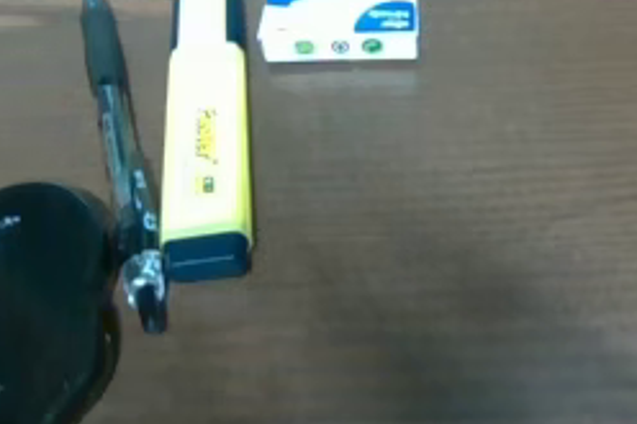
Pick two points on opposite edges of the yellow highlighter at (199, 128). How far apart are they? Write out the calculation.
Physical size ~ 2.5 cm
Edge pixels: (165, 128), (247, 128)
Apparent size = 247 - 165 = 82 px
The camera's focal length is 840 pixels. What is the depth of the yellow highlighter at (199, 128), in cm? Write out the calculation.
Depth = focal length * physical size / apparent size = 840 * 2.5 / 82 = 25.6 cm
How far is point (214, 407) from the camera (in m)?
0.215
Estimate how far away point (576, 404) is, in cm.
21.2
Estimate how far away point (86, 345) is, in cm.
21.3
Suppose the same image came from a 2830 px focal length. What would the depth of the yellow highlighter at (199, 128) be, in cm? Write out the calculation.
Depth = focal length * physical size / apparent size = 2830 * 2.5 / 82 = 86.3 cm
